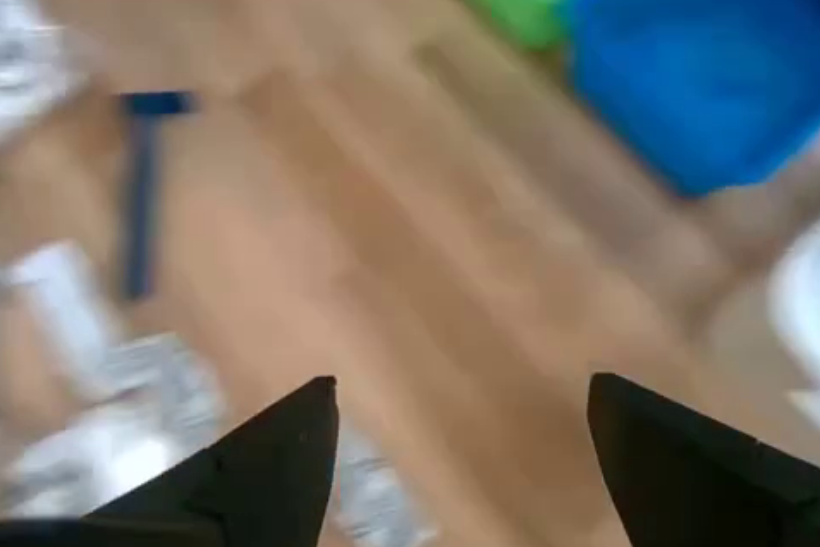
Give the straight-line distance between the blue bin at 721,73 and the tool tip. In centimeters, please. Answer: 26.6cm, roughly.
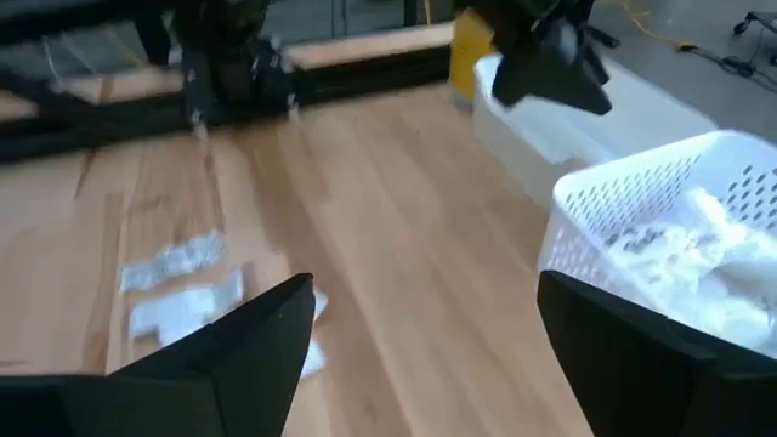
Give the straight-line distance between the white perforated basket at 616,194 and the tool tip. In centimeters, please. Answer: 25.5cm, roughly.
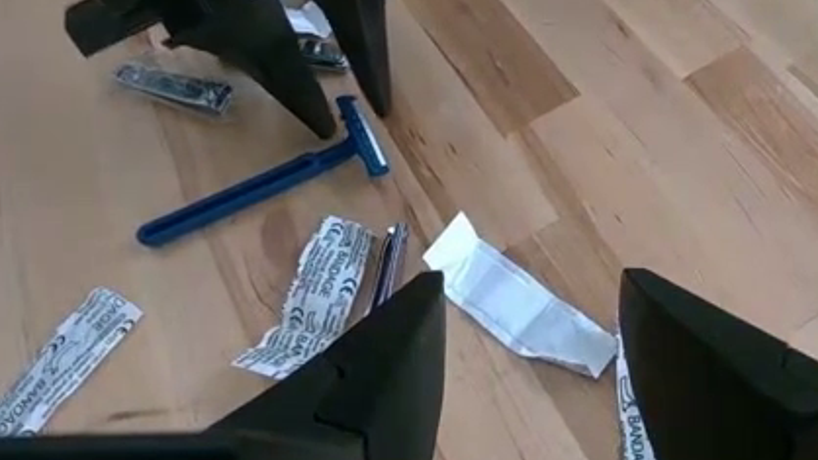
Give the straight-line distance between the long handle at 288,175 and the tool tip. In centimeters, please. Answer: 20.8cm, roughly.
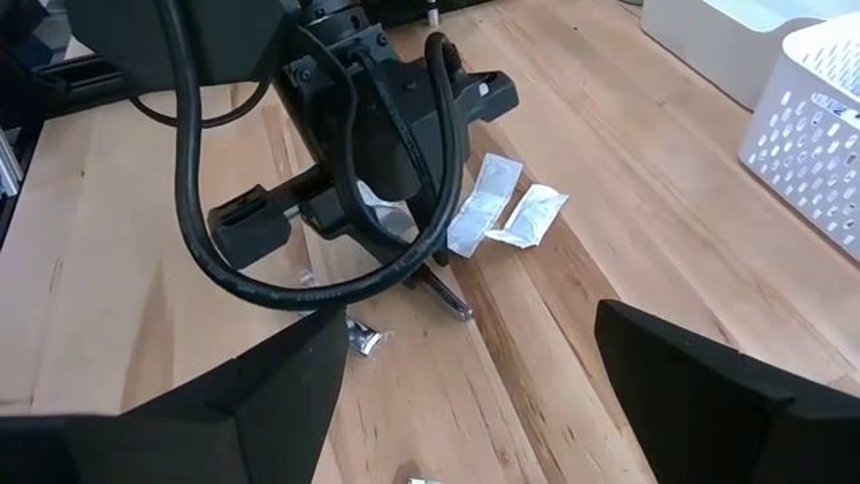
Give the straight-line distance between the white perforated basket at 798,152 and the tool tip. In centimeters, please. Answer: 27.6cm, roughly.
